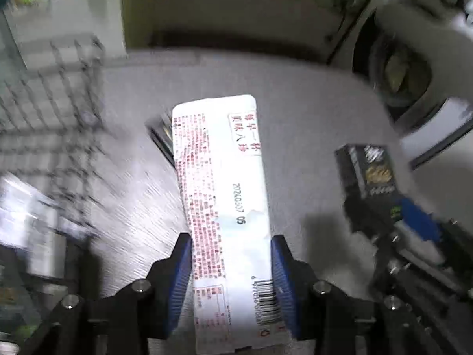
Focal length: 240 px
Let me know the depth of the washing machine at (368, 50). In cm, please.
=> Around 68 cm
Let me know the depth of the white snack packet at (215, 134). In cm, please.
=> Around 14 cm
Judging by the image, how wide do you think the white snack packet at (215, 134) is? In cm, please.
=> Around 4 cm
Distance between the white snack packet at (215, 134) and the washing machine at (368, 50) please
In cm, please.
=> Around 86 cm
